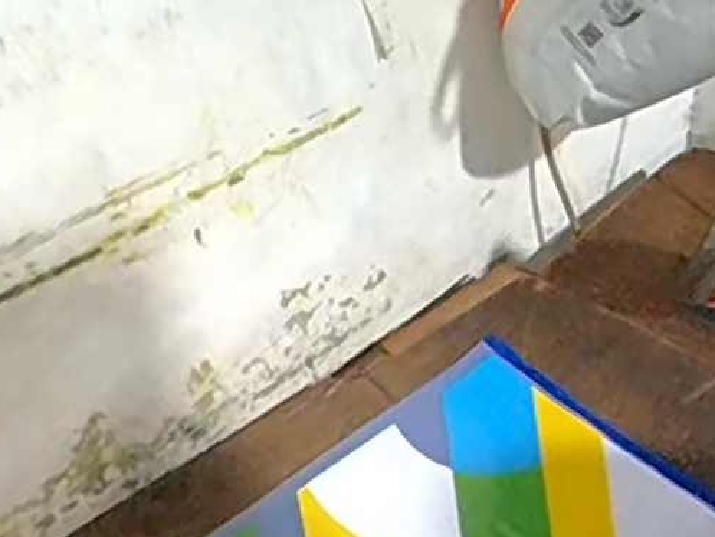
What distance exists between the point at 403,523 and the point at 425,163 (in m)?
0.349

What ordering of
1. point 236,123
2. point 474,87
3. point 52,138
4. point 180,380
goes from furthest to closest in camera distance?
1. point 474,87
2. point 180,380
3. point 236,123
4. point 52,138

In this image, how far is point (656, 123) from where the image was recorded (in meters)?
1.239

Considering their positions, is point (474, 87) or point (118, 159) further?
point (474, 87)

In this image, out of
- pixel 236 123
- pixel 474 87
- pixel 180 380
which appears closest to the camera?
pixel 236 123

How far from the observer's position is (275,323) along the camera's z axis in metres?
0.888

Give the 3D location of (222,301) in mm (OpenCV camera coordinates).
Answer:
(-116, 28, 831)

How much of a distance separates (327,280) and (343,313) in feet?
0.174

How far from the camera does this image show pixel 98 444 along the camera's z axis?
812 millimetres

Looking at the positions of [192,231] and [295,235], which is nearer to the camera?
[192,231]

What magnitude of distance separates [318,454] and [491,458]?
156 mm

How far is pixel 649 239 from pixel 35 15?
684 mm

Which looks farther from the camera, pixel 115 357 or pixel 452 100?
pixel 452 100

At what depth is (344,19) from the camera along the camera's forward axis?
77.1 cm

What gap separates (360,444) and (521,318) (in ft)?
0.753

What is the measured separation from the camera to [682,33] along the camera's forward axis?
29.36 inches

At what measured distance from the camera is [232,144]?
2.489 feet

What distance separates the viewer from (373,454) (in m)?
0.835

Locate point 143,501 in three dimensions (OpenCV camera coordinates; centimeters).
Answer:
(-18.6, 20.3, 85.0)

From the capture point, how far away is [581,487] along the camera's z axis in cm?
79.1

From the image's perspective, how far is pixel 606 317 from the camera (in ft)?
3.144

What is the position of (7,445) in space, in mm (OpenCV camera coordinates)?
(-266, 135, 751)

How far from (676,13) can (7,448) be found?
62.1 centimetres
